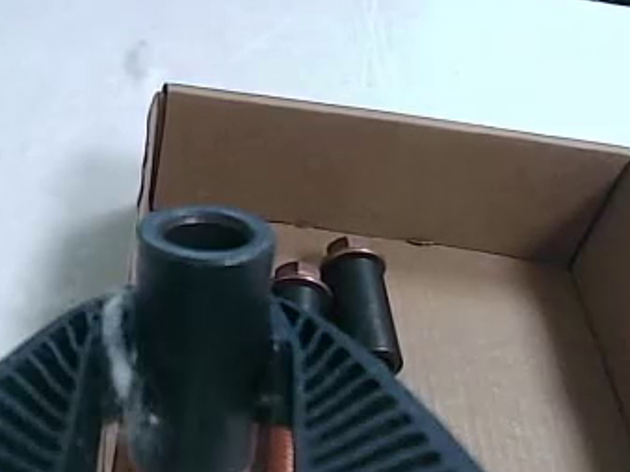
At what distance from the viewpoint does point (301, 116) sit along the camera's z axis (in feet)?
0.861

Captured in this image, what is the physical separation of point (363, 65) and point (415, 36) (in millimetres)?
45

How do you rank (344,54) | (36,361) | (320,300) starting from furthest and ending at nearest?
1. (344,54)
2. (320,300)
3. (36,361)

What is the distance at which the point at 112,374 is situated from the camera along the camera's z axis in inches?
4.68

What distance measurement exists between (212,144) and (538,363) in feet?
0.410

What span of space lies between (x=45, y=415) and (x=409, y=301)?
0.631 ft

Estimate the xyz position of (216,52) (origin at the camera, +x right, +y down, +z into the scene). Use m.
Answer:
(-0.043, -0.081, 0.362)

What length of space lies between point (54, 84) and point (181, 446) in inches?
9.27

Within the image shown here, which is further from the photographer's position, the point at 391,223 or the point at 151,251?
the point at 391,223

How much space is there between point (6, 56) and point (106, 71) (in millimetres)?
41

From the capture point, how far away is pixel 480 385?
0.879 feet

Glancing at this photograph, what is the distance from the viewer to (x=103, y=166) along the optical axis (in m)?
0.296

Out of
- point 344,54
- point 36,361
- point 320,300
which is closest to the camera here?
point 36,361

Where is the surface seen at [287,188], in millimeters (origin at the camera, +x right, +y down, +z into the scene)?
(-9, -16, 284)

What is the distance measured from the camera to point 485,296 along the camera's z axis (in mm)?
295

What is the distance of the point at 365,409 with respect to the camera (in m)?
0.106

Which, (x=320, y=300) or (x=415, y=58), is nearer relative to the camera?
(x=320, y=300)

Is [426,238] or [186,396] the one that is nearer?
[186,396]

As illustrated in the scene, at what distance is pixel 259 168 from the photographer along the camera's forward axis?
0.276 metres

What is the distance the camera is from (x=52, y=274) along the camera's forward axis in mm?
257

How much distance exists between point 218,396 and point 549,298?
0.203 meters

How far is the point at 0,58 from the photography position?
328 mm

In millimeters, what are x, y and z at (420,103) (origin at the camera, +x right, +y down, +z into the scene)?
(46, -58, 369)
